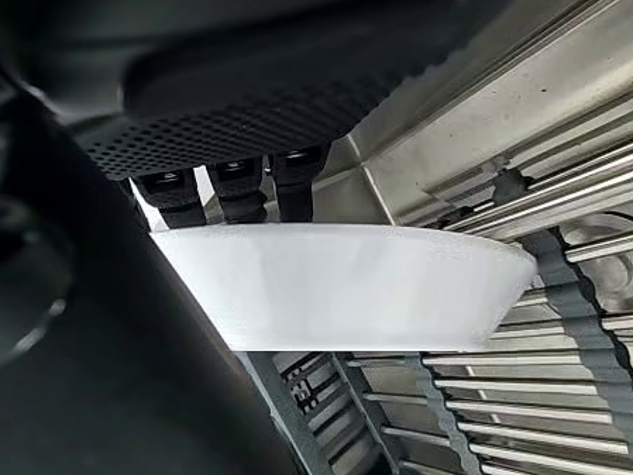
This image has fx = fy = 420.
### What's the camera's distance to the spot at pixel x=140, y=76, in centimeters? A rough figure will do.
approximately 5 cm

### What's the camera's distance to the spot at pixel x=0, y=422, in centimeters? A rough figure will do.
approximately 4 cm

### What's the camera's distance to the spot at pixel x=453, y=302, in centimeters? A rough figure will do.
approximately 12 cm

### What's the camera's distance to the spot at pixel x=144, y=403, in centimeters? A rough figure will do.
approximately 5 cm

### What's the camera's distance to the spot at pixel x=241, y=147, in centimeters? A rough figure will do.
approximately 8 cm

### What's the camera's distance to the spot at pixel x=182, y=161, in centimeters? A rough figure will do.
approximately 8 cm

